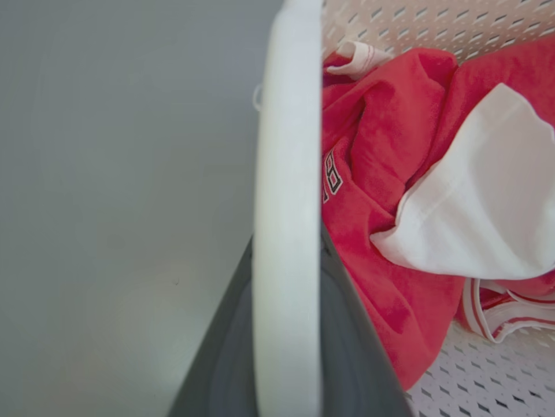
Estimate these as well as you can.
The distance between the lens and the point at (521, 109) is 11.9 cm.
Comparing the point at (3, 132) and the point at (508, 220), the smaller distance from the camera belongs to the point at (508, 220).
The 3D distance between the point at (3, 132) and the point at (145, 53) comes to 10.1 cm.
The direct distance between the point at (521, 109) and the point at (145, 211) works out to 21.4 cm.
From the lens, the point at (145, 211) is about 19.2 cm away.
